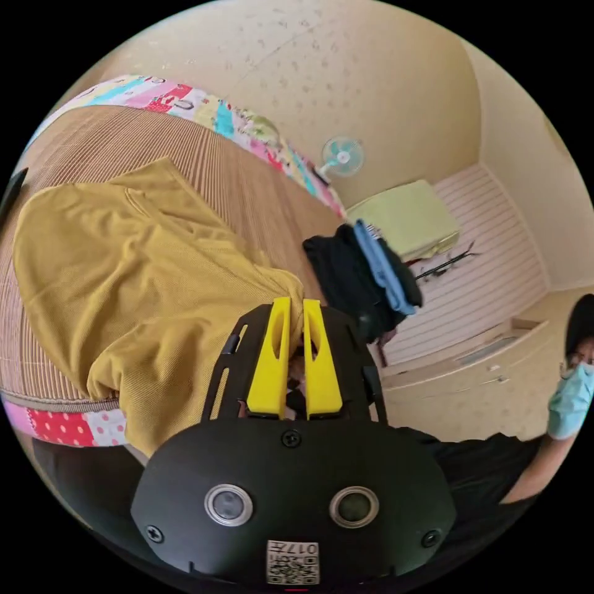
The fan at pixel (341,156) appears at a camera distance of 38.8 inches.
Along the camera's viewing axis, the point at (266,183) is 20.0 inches out.
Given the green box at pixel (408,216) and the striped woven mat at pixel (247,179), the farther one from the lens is the green box.
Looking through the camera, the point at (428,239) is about 61.8 inches away.
